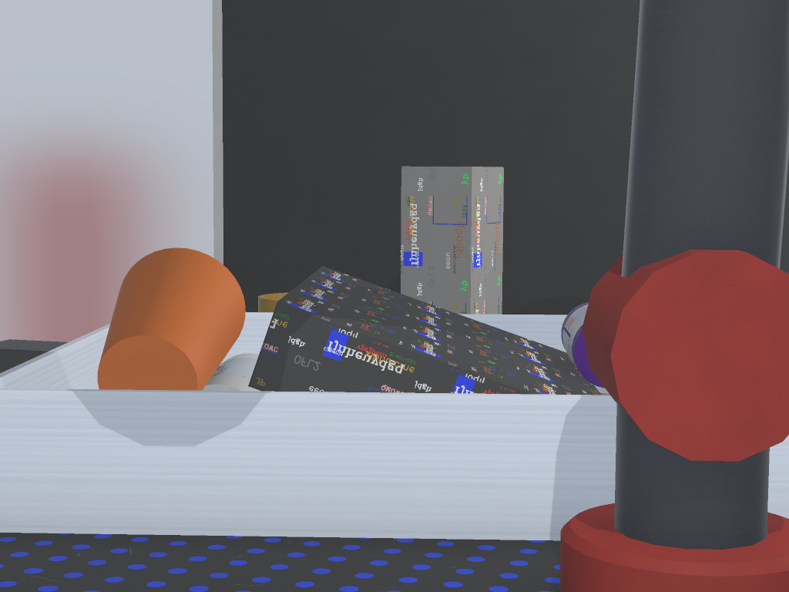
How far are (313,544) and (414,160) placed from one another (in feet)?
2.588

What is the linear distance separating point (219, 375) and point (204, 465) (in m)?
0.140

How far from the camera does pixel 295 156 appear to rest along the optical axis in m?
1.459

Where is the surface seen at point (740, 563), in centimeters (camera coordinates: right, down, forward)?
(13.6, 10.6, 53.0)

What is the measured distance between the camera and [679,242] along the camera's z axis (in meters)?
0.541

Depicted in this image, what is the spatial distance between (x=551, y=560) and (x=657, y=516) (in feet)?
0.370

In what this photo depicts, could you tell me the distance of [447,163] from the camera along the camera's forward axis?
1.408 m

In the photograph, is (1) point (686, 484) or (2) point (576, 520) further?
(2) point (576, 520)

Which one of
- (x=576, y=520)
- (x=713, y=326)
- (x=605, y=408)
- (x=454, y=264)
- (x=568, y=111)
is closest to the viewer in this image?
(x=713, y=326)

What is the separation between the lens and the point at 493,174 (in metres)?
1.224

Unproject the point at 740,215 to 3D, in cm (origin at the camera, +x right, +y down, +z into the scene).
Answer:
(13.9, -3.2, 53.7)

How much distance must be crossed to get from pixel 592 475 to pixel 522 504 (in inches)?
1.54

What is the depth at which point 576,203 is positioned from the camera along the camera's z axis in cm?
137.0

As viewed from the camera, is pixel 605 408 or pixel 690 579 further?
pixel 605 408

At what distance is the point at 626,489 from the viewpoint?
567 millimetres

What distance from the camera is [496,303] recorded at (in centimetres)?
124.5

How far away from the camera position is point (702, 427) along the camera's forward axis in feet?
1.739
